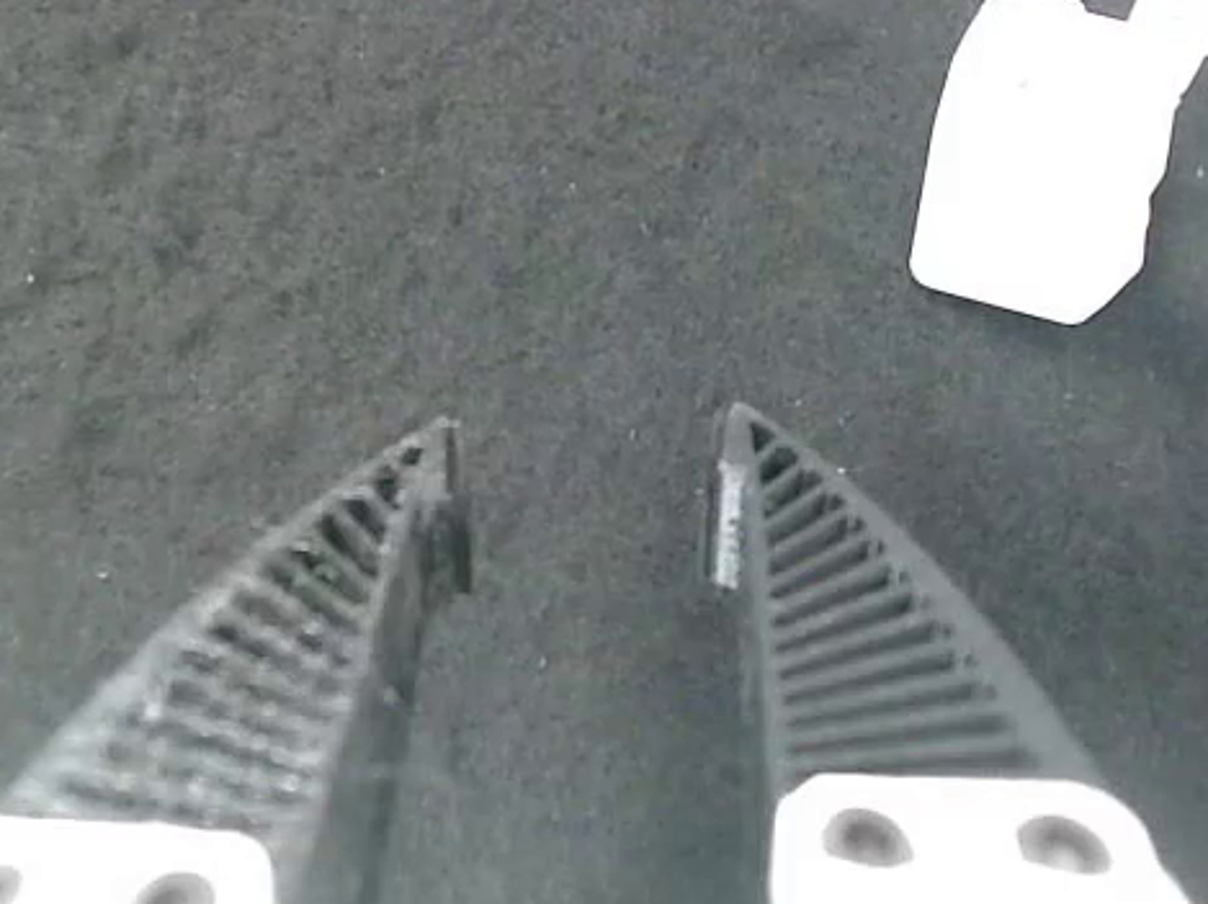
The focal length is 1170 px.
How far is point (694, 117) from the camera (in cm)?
20.2
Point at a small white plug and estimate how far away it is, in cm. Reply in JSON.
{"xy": [1062, 94], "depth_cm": 17.3}
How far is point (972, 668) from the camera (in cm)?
9.4
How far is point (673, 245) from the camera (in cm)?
19.2
